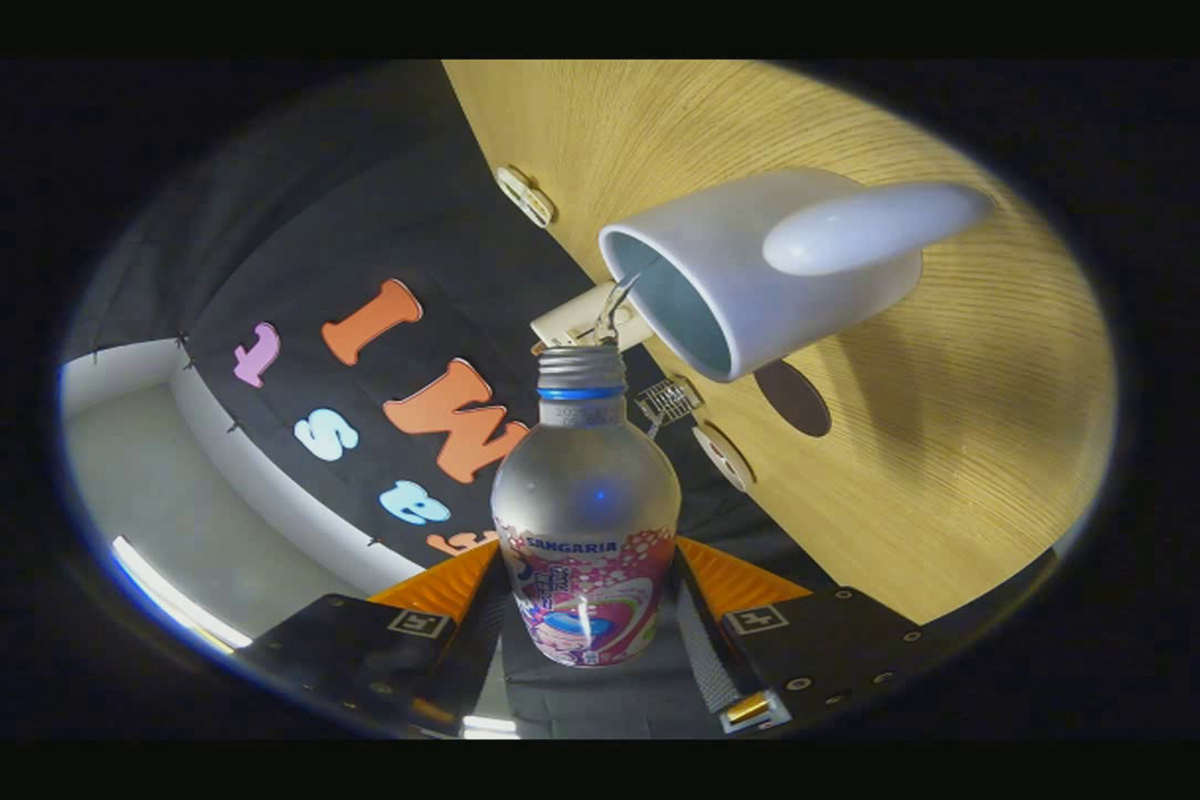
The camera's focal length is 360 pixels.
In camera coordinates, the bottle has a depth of 9.5 cm.
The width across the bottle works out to 5.8 cm.
